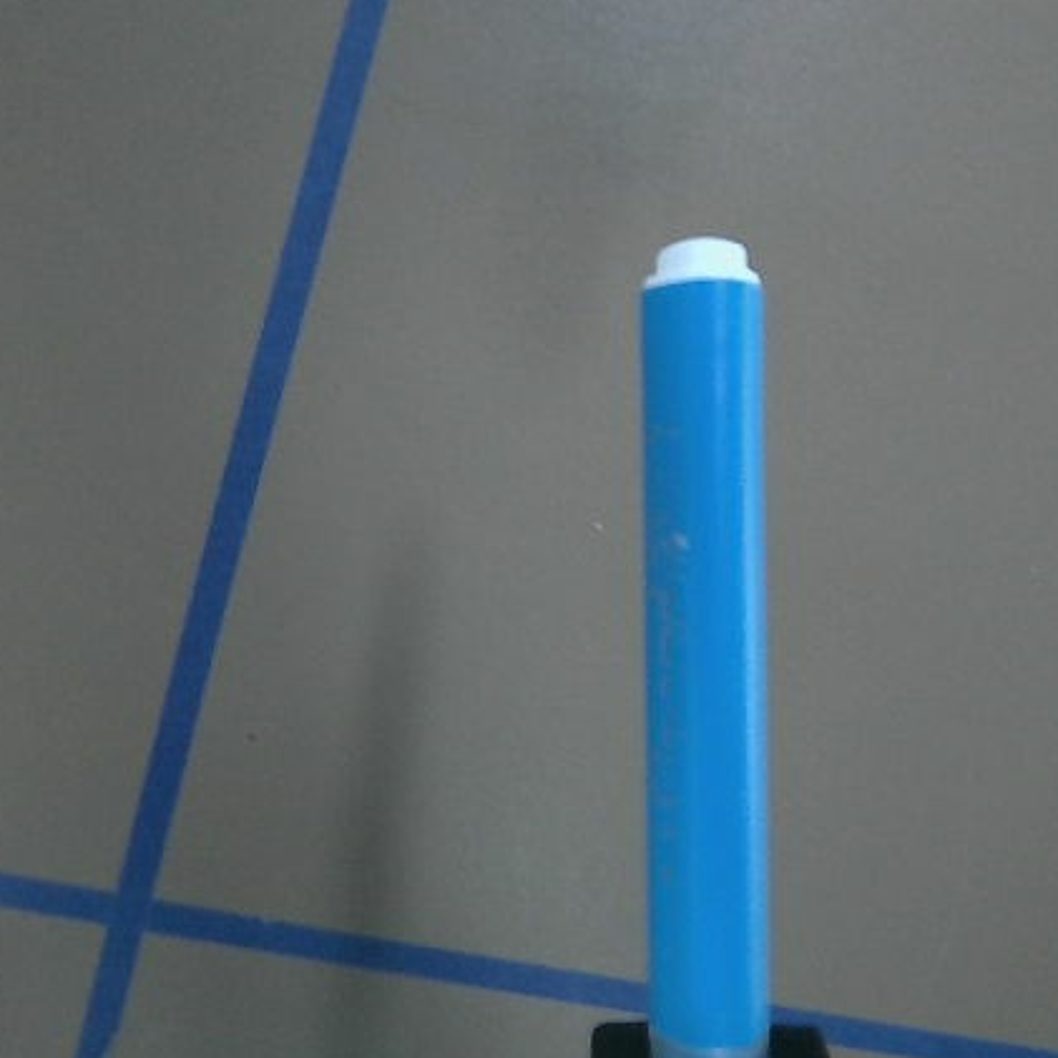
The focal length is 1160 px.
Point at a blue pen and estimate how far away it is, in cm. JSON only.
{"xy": [702, 290], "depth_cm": 13.8}
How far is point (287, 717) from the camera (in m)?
0.337
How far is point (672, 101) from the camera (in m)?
0.335
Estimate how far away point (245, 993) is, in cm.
34.4
